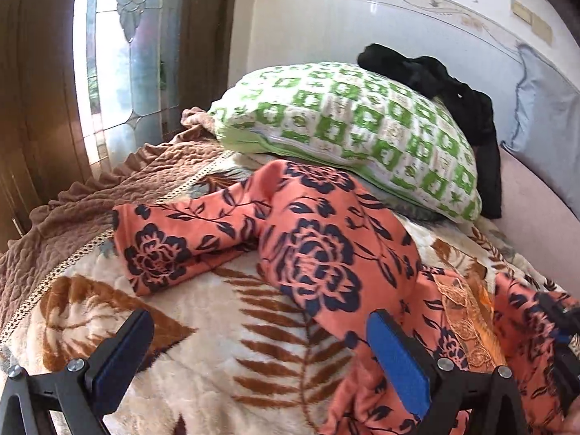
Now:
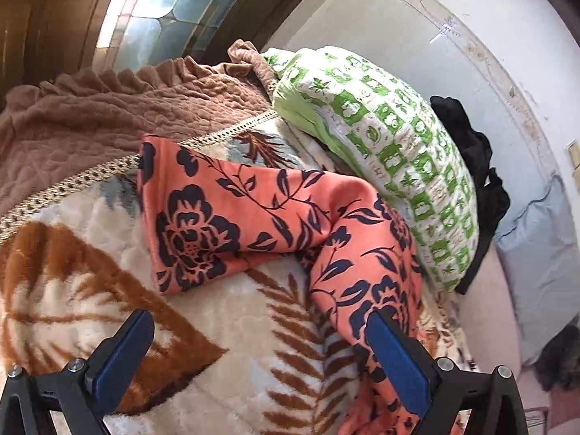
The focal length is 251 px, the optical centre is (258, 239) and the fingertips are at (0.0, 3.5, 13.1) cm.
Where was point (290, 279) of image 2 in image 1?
[258, 268]
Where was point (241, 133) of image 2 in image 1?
[199, 179]
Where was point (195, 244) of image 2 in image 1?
[160, 261]
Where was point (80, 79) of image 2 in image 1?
[72, 191]
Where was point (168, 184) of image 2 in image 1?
[132, 229]
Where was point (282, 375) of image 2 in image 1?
[253, 344]
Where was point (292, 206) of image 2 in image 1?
[239, 210]
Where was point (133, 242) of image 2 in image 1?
[122, 273]
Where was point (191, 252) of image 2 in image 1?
[160, 267]
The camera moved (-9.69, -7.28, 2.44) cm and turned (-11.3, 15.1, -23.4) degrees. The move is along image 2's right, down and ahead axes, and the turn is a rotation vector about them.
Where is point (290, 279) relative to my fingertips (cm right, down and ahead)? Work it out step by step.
In image 1: (258, 268)
Lens distortion: small
Corrected for the turn = (258, 268) rotated by (11.3, -15.1, 23.4) degrees = (190, 203)
Parallax in x = 190 - 290 = -100 px
Pixels from centre = 190 - 258 = -68 px
Depth = (focal length · move right - pixels from centre · move ahead) / parallax = (251 · (-9.69) - (-68) · 2.44) / (-100) = (-2432.19 - (-165.92)) / (-100) = -2266.27 / (-100) = 22.7 cm
Right of the camera = (x - centre x) · depth / focal length = (290 - 258) · 22.7 / 251 = 2.9 cm
Down from the camera = (y - centre y) · depth / focal length = (279 - 239) · 22.7 / 251 = 3.6 cm
From the fingertips = (right, down, depth) - fingertips = (2.9, 3.6, 22.7) - (0.0, 3.5, 13.1) = (2.9, 0.1, 9.6) cm
Between the fingers? no
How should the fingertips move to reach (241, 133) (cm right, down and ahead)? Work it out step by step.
In image 1: (199, 179)
Lens distortion: small
Corrected for the turn = (199, 179) rotated by (11.3, -15.1, 23.4) degrees = (163, 78)
Parallax in x = 163 - 241 = -78 px
Pixels from centre = 163 - 258 = -95 px
Depth = (focal length · move right - pixels from centre · move ahead) / parallax = (251 · (-9.69) - (-95) · 2.44) / (-78) = (-2432.19 - (-231.8)) / (-78) = -2200.39 / (-78) = 28.2 cm
Right of the camera ≈ -2.1 cm
Down from the camera ≈ -12.7 cm
From the fingertips = (right, down, depth) - fingertips = (-2.1, -12.7, 28.2) - (0.0, 3.5, 13.1) = (-2.1, -16.2, 15.1) cm
Between the fingers? no
